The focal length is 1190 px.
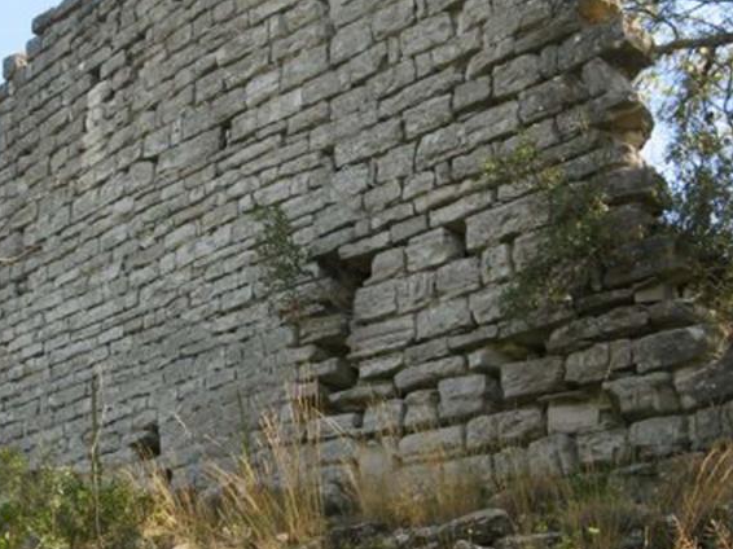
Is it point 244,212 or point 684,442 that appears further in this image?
point 244,212

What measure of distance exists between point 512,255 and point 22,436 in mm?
4465

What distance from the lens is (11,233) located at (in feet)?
30.3

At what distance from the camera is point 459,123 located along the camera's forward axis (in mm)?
6042

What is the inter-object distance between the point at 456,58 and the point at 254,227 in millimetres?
1638

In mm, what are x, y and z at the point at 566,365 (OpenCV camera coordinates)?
(872, 398, 5288)

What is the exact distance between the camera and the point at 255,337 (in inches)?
266

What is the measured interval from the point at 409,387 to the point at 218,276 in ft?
5.74

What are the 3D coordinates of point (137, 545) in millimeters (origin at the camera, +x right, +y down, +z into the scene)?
(-956, 1134, 4978)

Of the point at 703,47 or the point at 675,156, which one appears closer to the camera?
the point at 675,156

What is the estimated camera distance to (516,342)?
5.55 m

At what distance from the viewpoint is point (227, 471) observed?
6522 mm

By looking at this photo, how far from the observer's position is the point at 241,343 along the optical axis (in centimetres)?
686

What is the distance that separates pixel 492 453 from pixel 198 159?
310 centimetres

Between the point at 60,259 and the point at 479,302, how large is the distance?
406cm

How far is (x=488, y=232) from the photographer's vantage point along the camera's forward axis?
5742 millimetres

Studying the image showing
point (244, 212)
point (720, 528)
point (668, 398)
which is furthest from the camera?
point (244, 212)

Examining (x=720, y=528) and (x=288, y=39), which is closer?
(x=720, y=528)

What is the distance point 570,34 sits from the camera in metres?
5.67

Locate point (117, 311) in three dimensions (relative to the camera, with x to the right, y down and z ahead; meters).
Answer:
(-1.68, 0.25, 7.95)

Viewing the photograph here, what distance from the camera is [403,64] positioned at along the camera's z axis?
6398mm

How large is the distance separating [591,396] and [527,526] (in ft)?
2.65

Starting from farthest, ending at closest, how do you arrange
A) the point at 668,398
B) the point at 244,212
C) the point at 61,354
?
the point at 61,354 > the point at 244,212 > the point at 668,398
